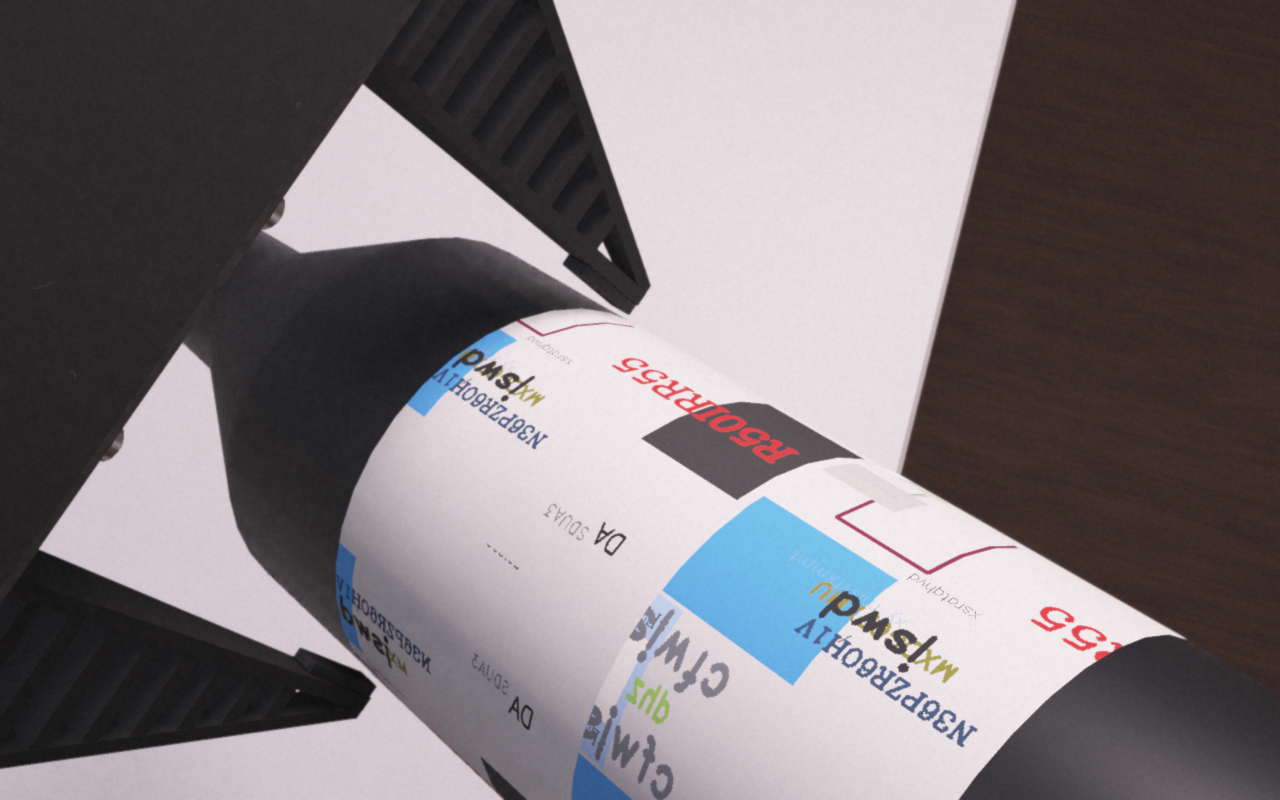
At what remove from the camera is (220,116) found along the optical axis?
172 mm

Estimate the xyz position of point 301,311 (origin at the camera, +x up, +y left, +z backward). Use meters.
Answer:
(0.015, 0.058, -0.266)

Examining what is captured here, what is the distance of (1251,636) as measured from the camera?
134.4 cm

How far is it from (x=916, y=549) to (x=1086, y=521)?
1.236 metres

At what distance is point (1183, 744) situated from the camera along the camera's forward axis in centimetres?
17.1

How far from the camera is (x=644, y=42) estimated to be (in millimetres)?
627

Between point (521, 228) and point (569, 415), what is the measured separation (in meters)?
0.374

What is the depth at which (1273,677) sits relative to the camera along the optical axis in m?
1.332

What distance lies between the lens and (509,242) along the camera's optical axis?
1.948 ft

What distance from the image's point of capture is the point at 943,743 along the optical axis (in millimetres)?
177

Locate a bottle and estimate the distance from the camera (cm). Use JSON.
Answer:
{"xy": [668, 562], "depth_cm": 20.6}

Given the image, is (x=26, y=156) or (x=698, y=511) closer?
(x=26, y=156)

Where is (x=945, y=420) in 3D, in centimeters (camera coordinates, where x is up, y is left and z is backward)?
(-1.9, -27.8, -141.3)

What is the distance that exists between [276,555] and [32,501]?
0.299 ft

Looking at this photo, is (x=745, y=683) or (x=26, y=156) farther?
(x=745, y=683)

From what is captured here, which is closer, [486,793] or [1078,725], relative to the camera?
[1078,725]

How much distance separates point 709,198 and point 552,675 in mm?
410

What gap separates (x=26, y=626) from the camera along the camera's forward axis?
205 mm
